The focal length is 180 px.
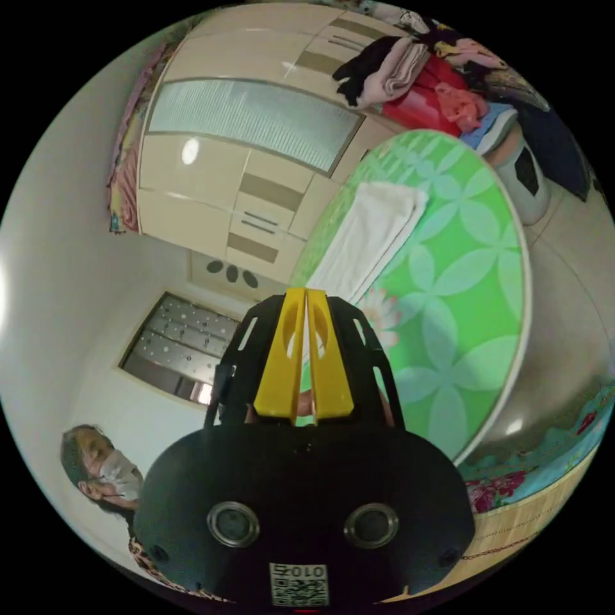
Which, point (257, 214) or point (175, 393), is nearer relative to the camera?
point (257, 214)

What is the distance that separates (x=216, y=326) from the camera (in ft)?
9.360

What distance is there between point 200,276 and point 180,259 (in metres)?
0.454

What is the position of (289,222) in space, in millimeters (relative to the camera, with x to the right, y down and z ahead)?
(-164, -723, 1308)

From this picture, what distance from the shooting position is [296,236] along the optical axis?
1.395m

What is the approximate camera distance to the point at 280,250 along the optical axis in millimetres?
1510

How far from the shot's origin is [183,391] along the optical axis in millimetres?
2136

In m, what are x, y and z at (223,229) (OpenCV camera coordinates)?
(-0.749, -0.737, 1.348)

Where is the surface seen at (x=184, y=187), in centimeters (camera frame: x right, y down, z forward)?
(-102.0, -102.8, 102.9)

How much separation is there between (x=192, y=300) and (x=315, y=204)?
2715mm

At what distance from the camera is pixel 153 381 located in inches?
76.35

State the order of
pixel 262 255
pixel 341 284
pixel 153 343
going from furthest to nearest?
pixel 153 343, pixel 262 255, pixel 341 284

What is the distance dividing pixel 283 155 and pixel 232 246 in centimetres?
88.9

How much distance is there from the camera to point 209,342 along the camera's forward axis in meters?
2.678

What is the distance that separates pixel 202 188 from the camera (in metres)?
1.058

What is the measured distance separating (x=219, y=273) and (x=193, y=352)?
1.310 metres

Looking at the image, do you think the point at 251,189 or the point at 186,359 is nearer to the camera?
the point at 251,189

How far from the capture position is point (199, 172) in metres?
0.959

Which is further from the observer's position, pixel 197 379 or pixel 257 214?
pixel 197 379

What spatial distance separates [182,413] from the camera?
6.114 ft

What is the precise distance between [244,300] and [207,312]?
0.703m

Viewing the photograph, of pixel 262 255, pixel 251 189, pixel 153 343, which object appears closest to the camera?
pixel 251 189

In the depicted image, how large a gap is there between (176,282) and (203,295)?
567 millimetres
